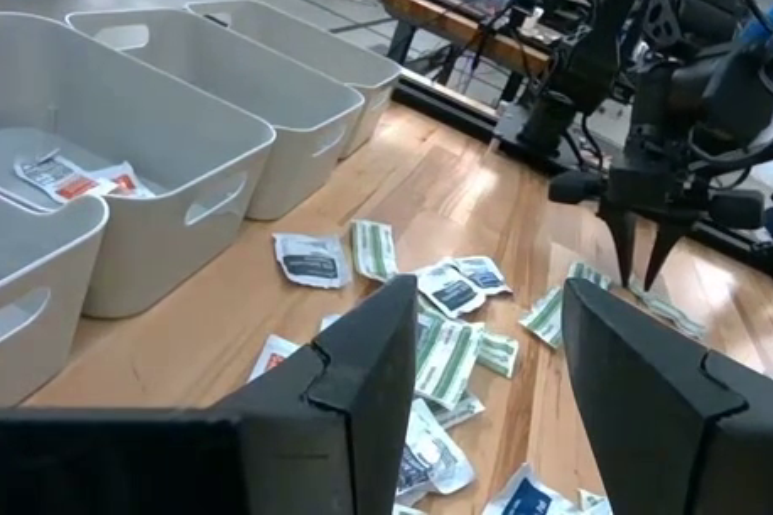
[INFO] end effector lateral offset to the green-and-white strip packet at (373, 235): left by 6.7 cm
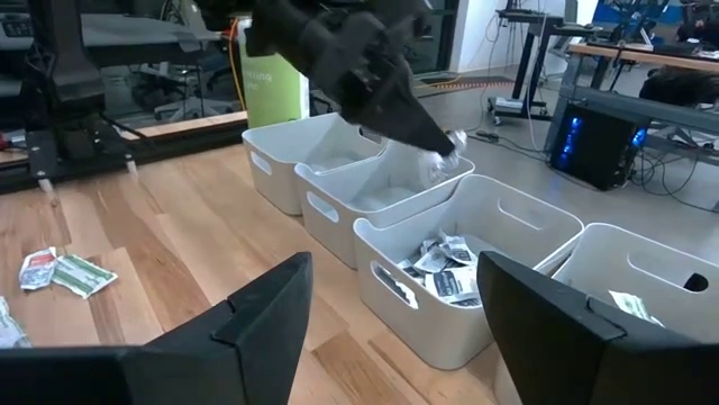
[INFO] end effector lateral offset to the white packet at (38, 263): left by 35.5 cm
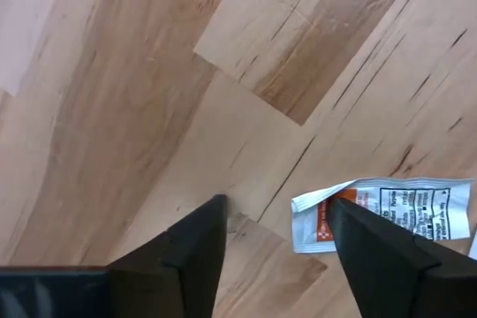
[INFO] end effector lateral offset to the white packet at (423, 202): right by 4.4 cm
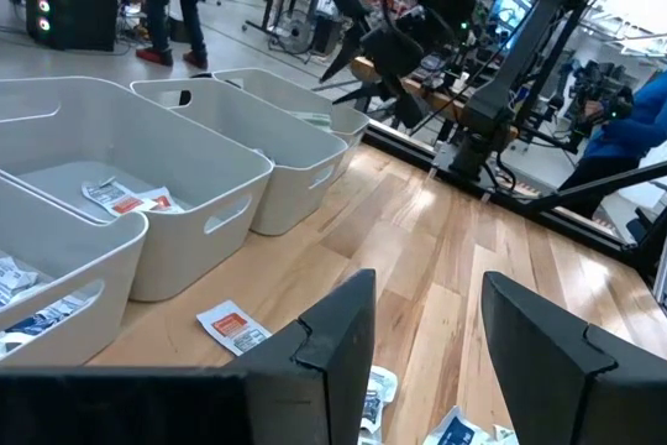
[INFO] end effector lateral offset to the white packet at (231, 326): left by 12.7 cm
